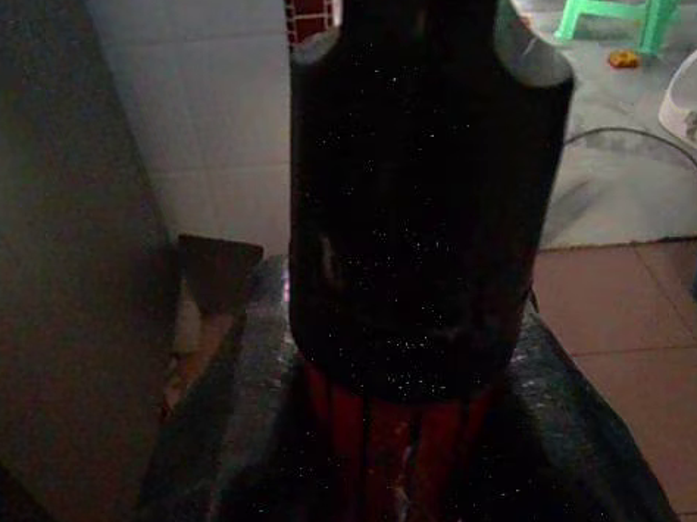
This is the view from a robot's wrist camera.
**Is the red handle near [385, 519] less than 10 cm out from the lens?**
Yes

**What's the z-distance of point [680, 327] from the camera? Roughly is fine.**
About 110 cm

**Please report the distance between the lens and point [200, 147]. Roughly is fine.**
About 107 cm

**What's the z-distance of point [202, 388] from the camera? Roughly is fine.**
About 7 cm

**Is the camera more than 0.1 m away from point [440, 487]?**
No

